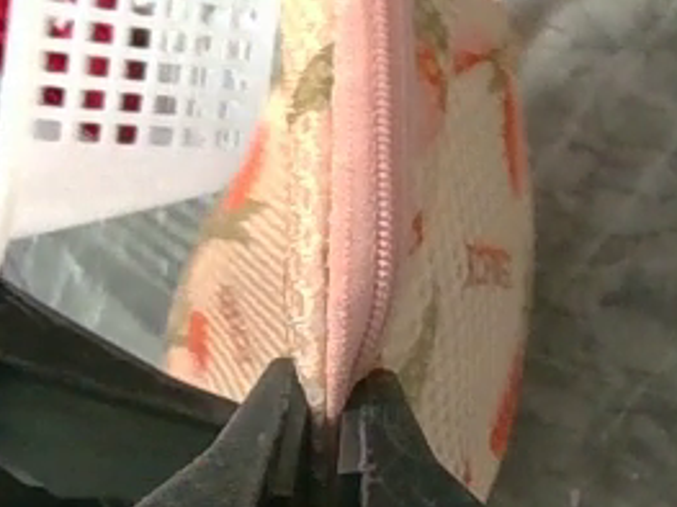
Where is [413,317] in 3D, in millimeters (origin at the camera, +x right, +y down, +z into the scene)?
(10, 8, 146)

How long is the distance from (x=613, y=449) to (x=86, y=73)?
0.636ft

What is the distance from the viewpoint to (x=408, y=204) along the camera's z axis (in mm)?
134

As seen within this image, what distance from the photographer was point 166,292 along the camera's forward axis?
0.50 meters

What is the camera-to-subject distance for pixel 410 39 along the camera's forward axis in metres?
0.14

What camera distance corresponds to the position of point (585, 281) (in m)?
0.27

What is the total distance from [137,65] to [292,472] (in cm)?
27.8

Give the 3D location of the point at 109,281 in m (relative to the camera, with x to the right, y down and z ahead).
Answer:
(-0.114, 0.014, 0.563)

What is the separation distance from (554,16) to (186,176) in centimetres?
15.4

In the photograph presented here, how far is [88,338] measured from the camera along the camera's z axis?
0.666ft

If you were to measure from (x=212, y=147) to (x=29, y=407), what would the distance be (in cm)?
19.5

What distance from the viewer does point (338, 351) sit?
0.418 ft

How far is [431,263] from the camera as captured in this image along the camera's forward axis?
0.509ft

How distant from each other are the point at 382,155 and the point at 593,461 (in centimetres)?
15.4

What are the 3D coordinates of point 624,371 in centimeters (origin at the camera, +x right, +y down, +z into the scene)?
(6.6, 2.7, 25.5)

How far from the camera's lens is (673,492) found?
0.24 metres

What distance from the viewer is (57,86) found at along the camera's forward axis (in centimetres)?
34.4
